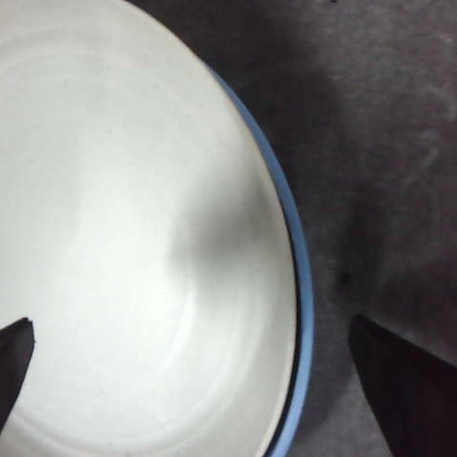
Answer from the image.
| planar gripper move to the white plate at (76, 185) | Left by 4.9 cm and up by 2.4 cm. |
